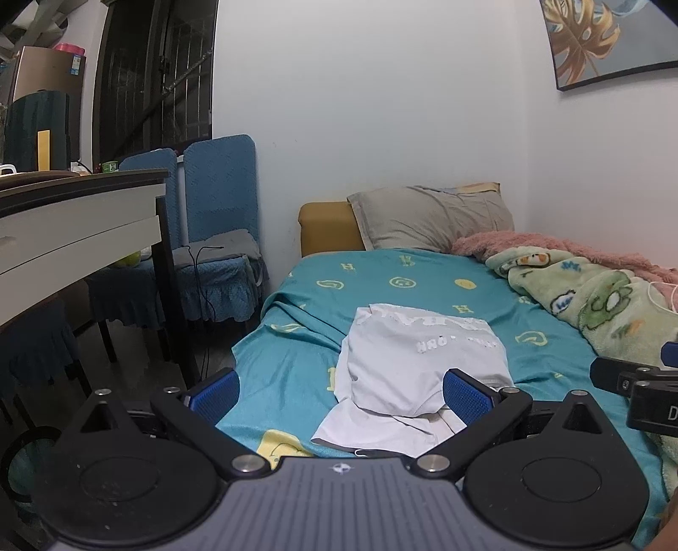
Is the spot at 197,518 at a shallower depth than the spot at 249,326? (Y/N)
Y

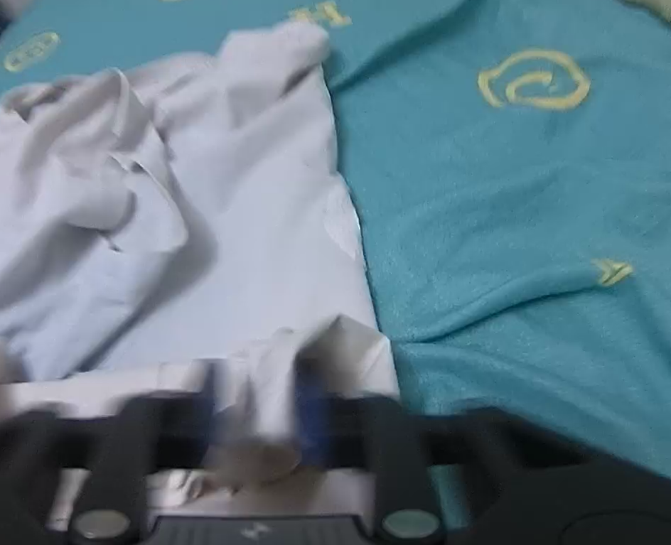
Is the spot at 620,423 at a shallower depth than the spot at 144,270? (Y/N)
Y

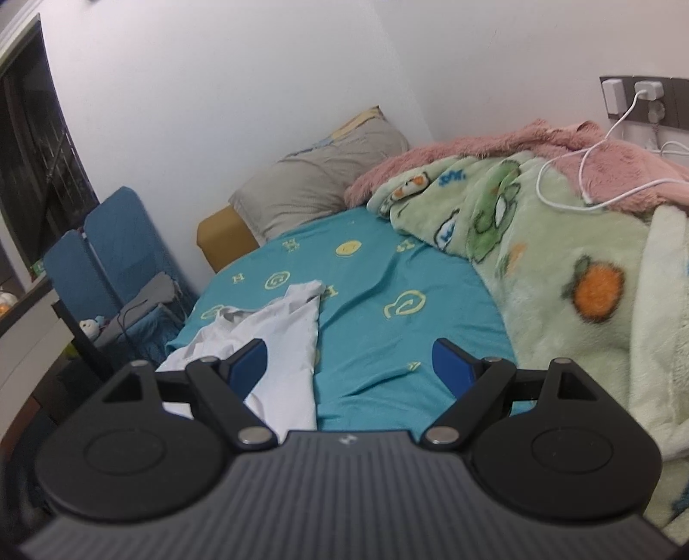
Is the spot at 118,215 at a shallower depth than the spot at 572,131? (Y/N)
N

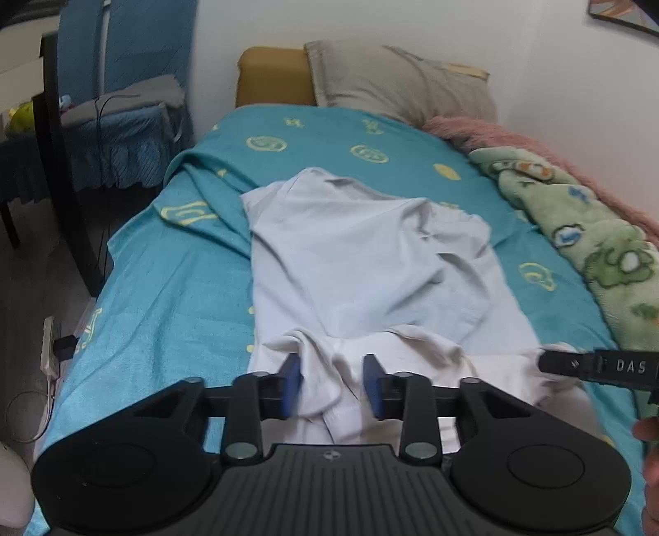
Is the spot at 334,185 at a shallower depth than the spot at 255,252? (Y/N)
N

